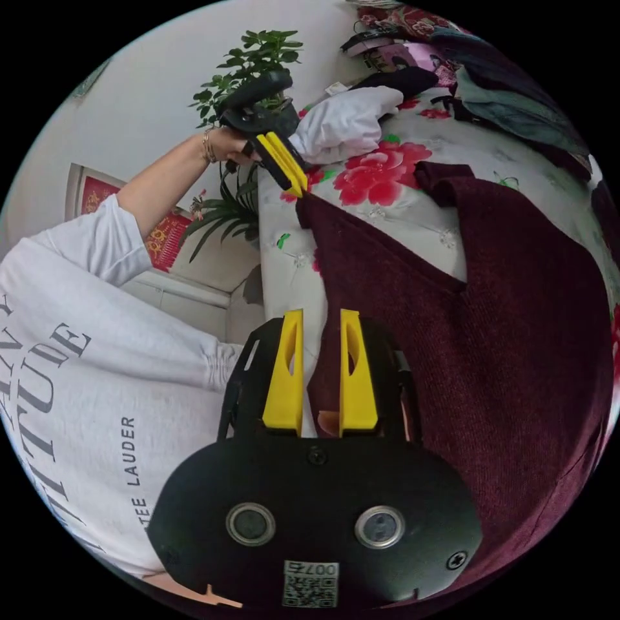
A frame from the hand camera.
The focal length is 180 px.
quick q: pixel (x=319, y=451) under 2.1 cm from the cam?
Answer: no
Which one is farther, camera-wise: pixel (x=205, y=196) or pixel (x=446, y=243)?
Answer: pixel (x=205, y=196)
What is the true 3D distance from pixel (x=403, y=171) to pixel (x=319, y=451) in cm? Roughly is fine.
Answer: 41
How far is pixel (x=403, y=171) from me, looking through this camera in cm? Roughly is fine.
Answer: 25
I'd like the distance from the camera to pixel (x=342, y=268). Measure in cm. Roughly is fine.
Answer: 27
